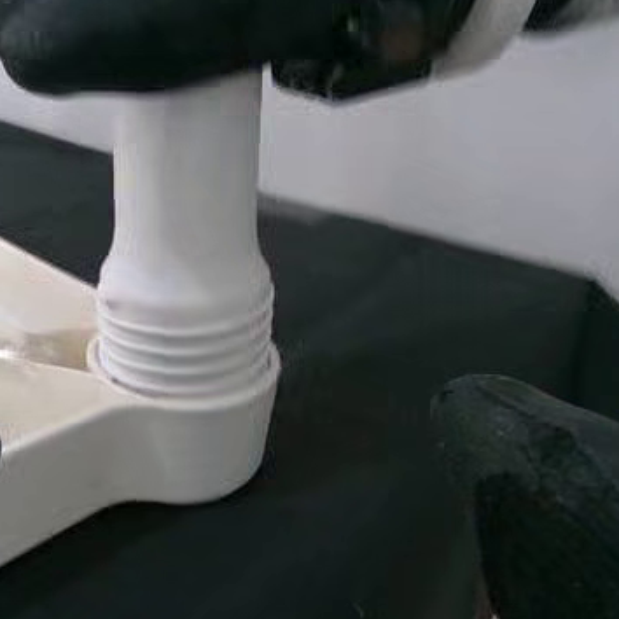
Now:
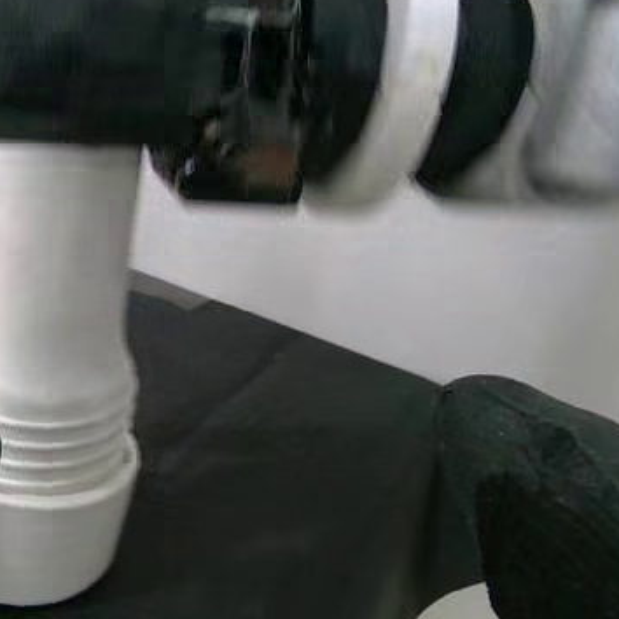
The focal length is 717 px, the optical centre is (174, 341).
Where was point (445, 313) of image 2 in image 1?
[594, 196]
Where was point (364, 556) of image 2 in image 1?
hidden
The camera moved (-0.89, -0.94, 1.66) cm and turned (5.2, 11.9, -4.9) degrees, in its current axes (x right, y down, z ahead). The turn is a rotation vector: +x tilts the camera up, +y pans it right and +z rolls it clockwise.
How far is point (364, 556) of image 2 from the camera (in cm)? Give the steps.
Same point in image 1: hidden, so can't triangulate
Estimated depth ≈ 26.8 cm
